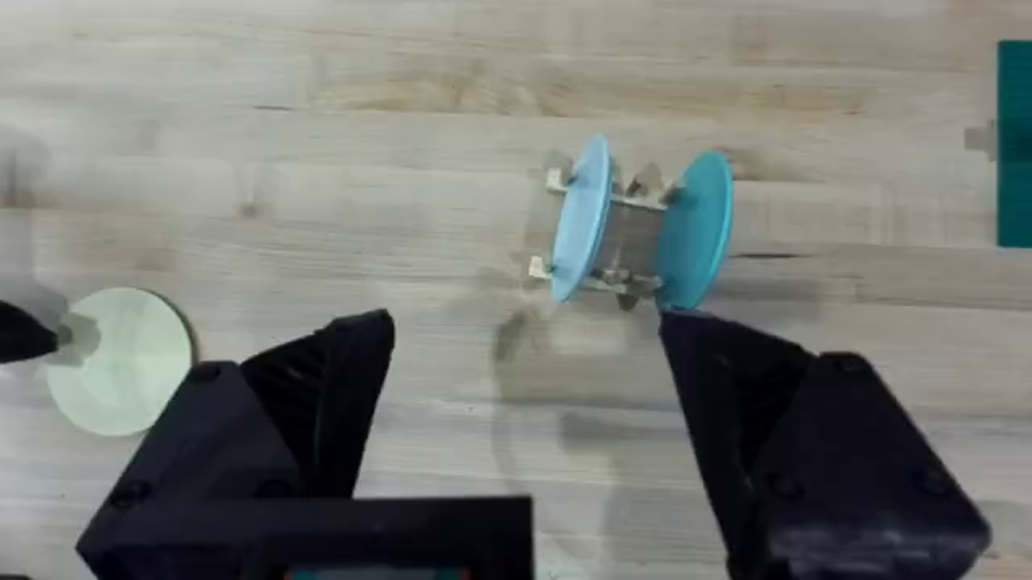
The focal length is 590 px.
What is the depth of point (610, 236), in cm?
45.8
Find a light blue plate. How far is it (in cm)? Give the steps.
Position in the image: (589, 190)
Opposite edges: (562, 301), (603, 137)
Span in the image = √((603 - 562)² + (301 - 137)²) = 169 px
Real span ≈ 10.7 cm
Depth = focal length × real span / span in the image = 590 × 10.7 / 169 = 37.4 cm
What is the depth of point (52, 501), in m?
0.462
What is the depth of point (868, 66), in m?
0.459
